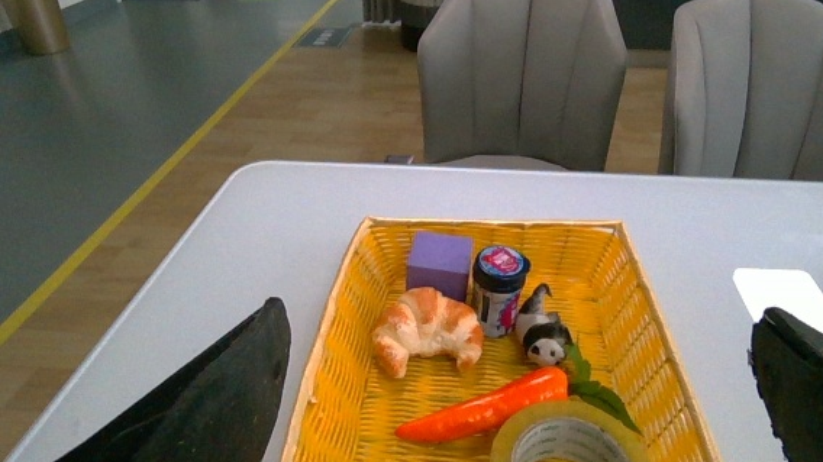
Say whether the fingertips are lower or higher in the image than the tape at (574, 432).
Higher.
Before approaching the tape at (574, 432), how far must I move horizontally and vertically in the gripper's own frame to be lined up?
7.0 cm right, then 27.6 cm down.
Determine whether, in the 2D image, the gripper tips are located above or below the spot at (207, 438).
Above.
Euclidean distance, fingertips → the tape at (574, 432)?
Approx. 34.4 cm.
